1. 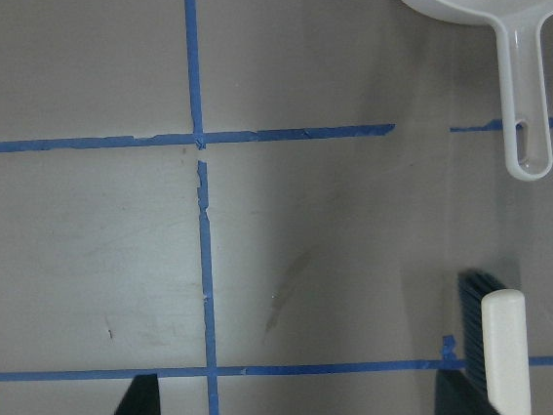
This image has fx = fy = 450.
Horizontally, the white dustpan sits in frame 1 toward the right.
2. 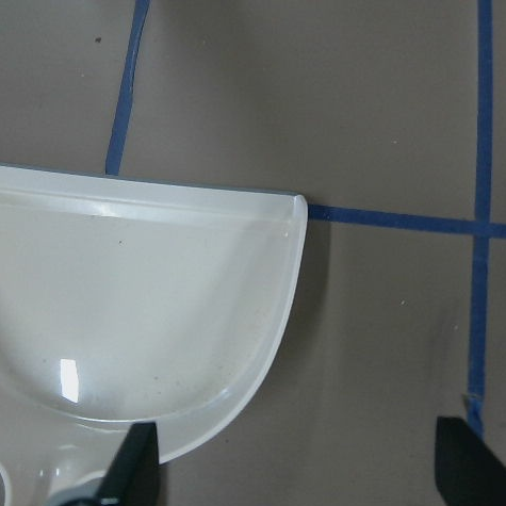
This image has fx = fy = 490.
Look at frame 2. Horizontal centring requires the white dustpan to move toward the right.
